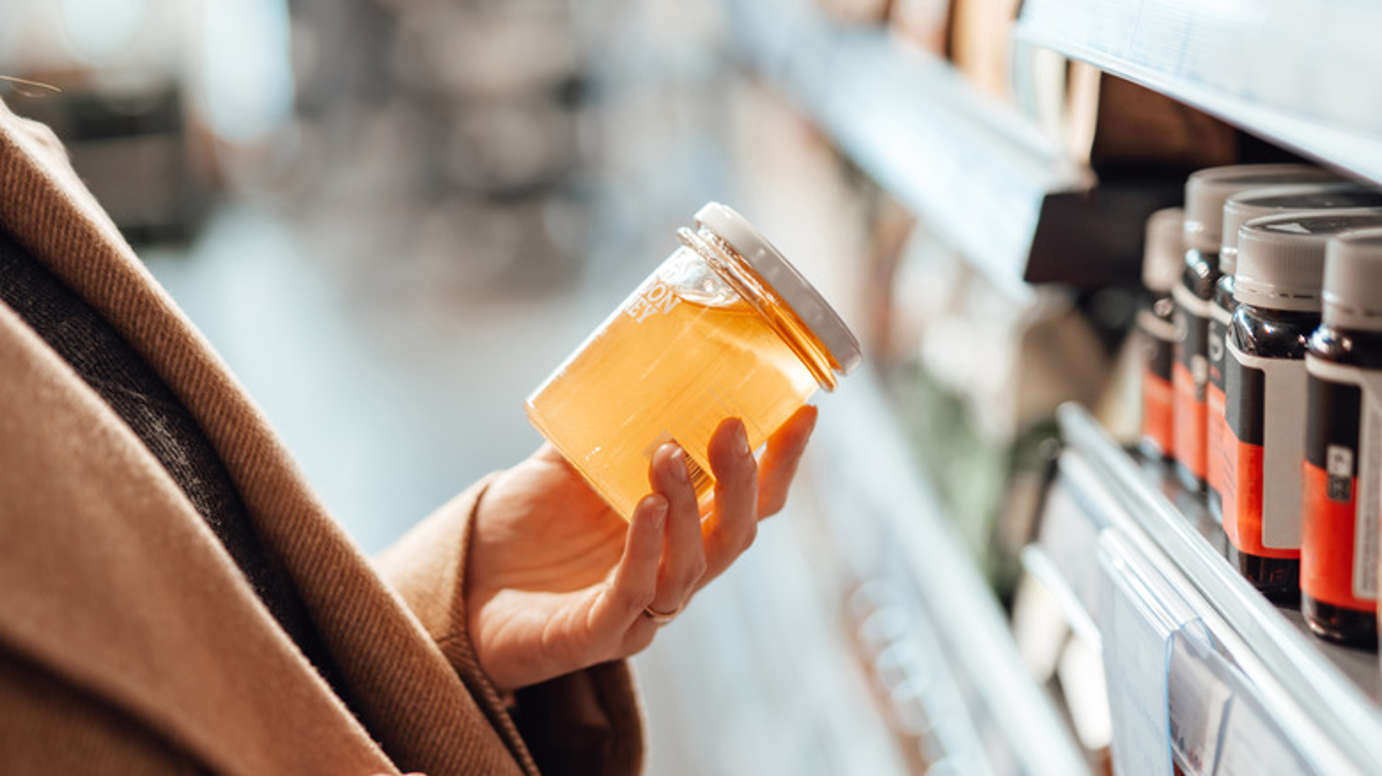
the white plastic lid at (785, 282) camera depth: 59.3 centimetres.
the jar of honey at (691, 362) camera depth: 59.0 centimetres.
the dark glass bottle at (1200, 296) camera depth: 61.2 centimetres.
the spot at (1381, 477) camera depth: 50.0 centimetres.
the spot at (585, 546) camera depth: 68.7 centimetres.
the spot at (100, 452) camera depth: 50.4 centimetres.
